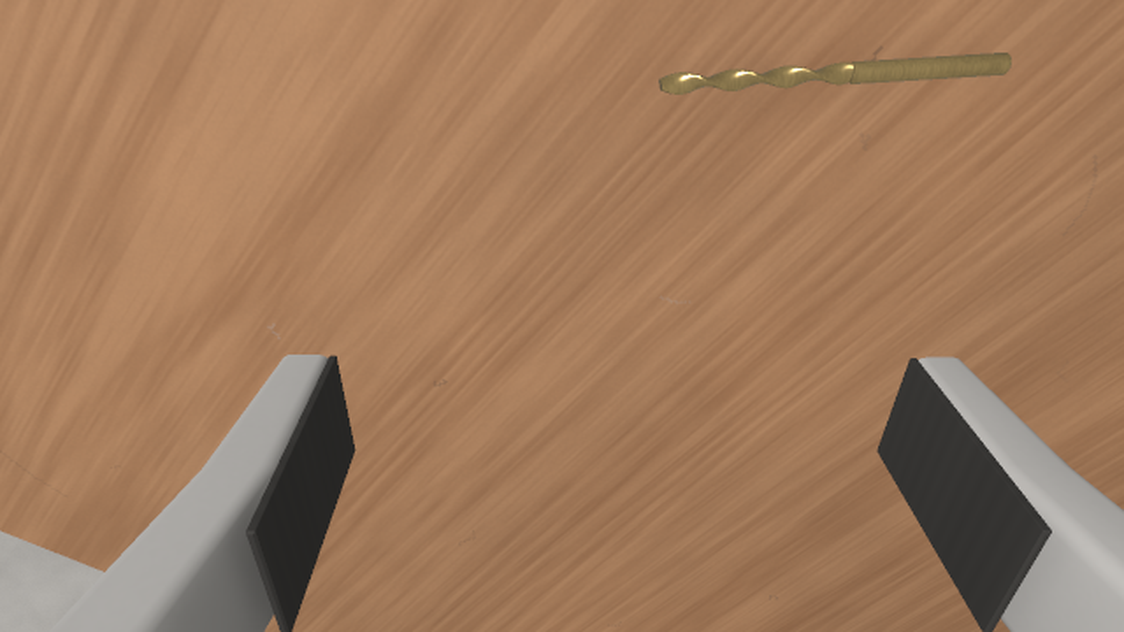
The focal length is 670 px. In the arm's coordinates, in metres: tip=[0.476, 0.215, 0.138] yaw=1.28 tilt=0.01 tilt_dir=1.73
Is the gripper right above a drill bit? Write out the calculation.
Drill bit: pixel (845, 72)
Spot straight below the gripper: (593, 230)
Error right in the picture ≈ 0.045 m
Error up in the picture ≈ 0.032 m
Picture right, in the arm's axes = (cos(yaw), sin(yaw)) = (cos(1.28), sin(1.28)) = (0.287, 0.958)
Picture up, in the arm's axes = (-sin(yaw), cos(yaw)) = (-0.958, 0.287)
Move = error right × picture right + error up × picture up = 0.045 × (0.287, 0.958) + 0.032 × (-0.958, 0.287) = (-0.018, 0.052) m
Target = tip + move = (0.476, 0.215) + (-0.018, 0.052) = (0.458, 0.267) m
Length of the move = √((-0.018)² + 0.052²) = 0.055 m
Lined up (within 0.02 m)? 0.055 ≥ 0.02, so no
